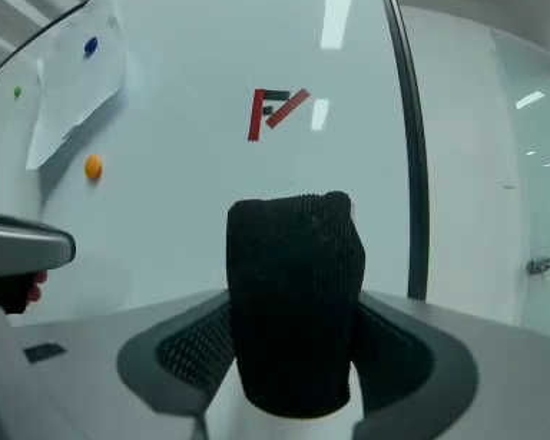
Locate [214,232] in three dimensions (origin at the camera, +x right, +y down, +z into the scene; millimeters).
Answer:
(-59, 13, 208)

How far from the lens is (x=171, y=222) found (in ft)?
0.70

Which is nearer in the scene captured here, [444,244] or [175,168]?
[175,168]

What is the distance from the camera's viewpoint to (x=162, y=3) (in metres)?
0.21

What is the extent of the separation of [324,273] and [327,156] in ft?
0.44

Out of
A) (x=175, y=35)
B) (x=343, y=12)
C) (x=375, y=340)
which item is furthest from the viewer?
(x=175, y=35)

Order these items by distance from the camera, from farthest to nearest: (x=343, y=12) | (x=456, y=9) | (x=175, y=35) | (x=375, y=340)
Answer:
1. (x=456, y=9)
2. (x=175, y=35)
3. (x=343, y=12)
4. (x=375, y=340)

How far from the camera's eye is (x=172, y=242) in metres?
0.22

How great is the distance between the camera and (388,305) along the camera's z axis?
0.08m

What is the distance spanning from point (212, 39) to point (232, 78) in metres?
0.07

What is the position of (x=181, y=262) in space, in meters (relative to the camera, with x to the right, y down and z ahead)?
(-0.095, 0.045, 0.215)

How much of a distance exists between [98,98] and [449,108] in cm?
129.4

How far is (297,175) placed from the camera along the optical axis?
195 millimetres

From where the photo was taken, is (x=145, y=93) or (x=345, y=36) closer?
(x=345, y=36)

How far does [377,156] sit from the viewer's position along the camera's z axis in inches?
7.22

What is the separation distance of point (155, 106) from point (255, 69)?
12.5cm

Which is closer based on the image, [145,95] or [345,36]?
[345,36]

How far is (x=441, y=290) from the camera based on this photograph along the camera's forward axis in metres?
0.84

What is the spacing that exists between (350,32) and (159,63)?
9.31 inches

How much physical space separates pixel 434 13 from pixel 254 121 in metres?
1.58

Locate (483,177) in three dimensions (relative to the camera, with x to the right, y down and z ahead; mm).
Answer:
(1013, -167, 773)

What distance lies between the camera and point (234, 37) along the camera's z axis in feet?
0.65

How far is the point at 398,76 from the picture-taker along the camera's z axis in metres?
0.17
